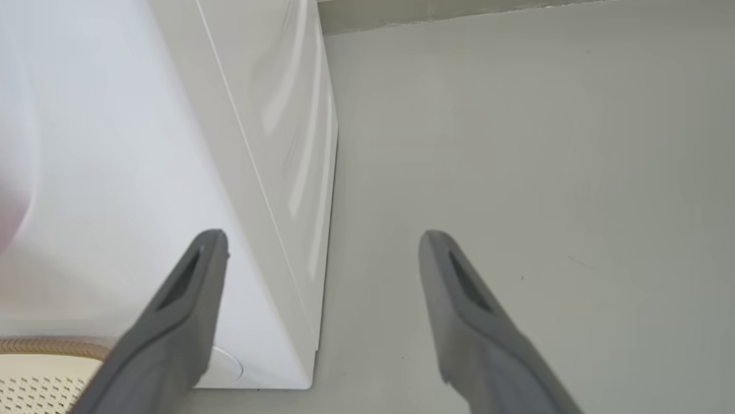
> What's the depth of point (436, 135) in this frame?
73.8 centimetres
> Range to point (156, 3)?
19.7 centimetres
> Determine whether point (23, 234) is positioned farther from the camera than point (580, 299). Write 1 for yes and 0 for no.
0
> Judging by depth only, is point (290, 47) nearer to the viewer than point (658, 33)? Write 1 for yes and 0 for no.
1
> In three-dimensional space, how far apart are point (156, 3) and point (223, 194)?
10.7 centimetres
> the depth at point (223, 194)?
26.7 centimetres
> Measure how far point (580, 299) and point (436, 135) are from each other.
31.6 centimetres
